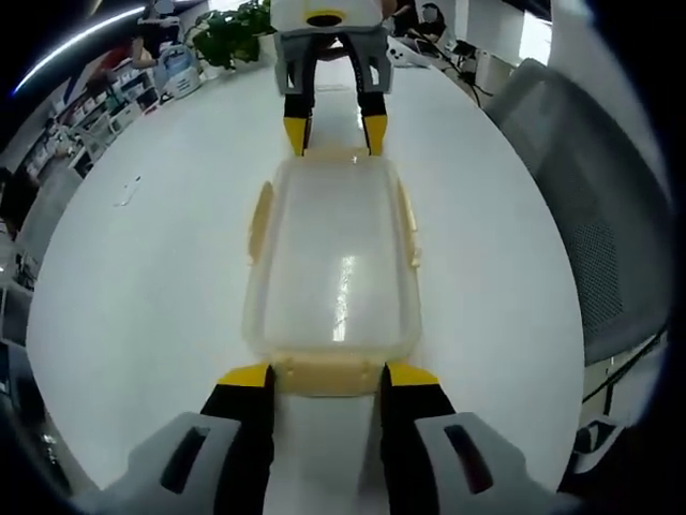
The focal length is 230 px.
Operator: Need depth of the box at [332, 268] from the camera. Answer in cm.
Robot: 15.2
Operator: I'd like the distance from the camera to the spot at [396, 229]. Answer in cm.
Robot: 16.1
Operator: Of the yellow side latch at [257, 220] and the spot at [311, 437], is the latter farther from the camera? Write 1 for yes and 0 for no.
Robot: 0
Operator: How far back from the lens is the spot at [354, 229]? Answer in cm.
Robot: 16.6
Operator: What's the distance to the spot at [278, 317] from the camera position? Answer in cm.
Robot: 13.6
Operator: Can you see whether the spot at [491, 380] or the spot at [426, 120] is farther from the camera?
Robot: spot at [426, 120]
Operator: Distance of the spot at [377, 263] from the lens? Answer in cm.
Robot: 14.9
